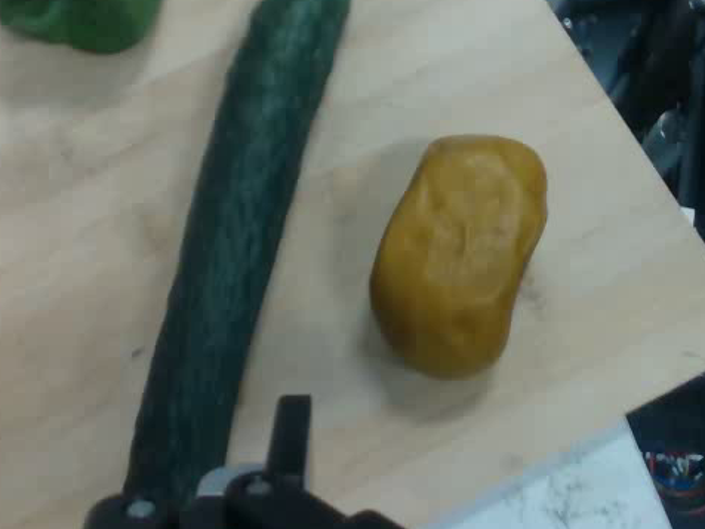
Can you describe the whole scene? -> A light wooden board holds a long dark green cucumber and a yellow-brown potato, with part of a green object in the top left corner. Black gripper parts reach in from the bottom edge. Beyond the board there are dark, cluttered areas on the right and a pale surface at the bottom.
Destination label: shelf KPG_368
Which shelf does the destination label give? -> Shelf KPG_368
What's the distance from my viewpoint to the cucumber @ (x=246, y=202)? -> About 0.324 m
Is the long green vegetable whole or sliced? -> It looks whole
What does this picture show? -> A cucumber and a yellow-brown potato lie on a light wooden surface, with part of a green item at the top left and a black gripper at the bottom.
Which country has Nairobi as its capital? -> Kenya
